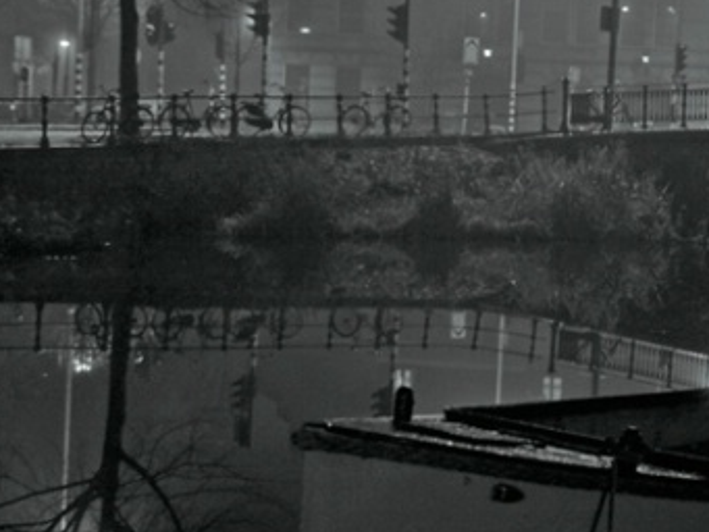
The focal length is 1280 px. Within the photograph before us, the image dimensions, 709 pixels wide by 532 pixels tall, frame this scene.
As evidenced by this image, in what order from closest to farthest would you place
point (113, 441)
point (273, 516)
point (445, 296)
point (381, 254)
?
point (273, 516) < point (113, 441) < point (445, 296) < point (381, 254)

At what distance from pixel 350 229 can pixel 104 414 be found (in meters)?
12.7

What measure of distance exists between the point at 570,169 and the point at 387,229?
4.03 metres

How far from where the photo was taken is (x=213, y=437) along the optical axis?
1030 centimetres

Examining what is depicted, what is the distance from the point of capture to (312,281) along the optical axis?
62.2 feet

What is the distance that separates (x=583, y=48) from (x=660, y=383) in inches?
2043

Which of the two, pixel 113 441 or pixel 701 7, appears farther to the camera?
pixel 701 7

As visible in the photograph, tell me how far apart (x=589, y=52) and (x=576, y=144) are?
1500 inches

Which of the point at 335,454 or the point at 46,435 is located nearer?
the point at 335,454

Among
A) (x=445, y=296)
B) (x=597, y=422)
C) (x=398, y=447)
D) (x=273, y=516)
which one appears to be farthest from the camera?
(x=445, y=296)

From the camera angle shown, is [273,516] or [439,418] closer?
[439,418]

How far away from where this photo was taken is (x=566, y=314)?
16.9 metres

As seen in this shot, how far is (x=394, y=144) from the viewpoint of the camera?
25329 millimetres

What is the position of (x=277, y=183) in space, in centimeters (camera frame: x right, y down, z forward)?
(-136, -147, 2300)

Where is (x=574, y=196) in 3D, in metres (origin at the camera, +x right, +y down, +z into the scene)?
(4.25, -1.34, 24.36)

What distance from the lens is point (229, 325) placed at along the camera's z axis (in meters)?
15.4

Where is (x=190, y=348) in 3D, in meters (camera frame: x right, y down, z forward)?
(-1.76, 0.88, 14.08)

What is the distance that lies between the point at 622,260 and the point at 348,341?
906 cm

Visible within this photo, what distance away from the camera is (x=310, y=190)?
22998 millimetres

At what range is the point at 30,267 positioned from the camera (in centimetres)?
1939

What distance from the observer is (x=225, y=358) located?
13525 mm

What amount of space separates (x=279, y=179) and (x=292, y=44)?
41979mm

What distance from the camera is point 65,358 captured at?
13.4 metres
